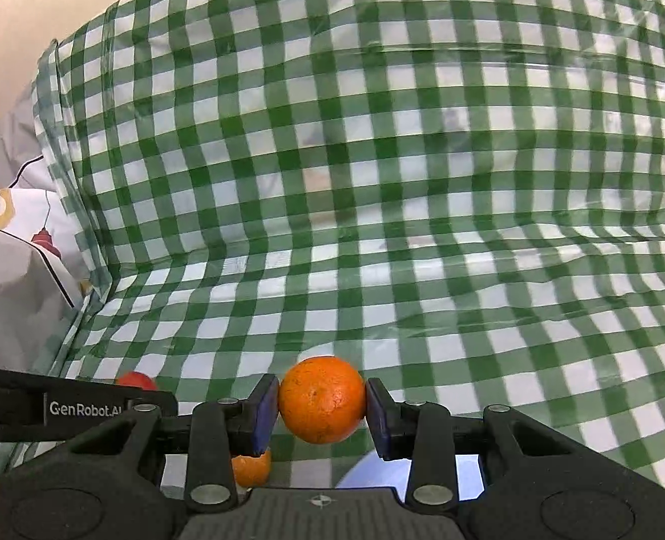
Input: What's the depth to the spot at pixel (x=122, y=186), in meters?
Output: 0.464 m
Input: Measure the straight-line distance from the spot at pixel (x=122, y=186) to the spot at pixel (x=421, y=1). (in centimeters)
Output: 46.4 cm
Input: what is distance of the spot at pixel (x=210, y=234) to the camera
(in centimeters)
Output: 49.9 cm
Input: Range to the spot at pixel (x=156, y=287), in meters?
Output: 0.486 m
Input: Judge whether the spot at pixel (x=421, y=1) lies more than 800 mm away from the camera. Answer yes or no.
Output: No
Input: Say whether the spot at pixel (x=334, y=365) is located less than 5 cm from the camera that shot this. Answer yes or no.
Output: No
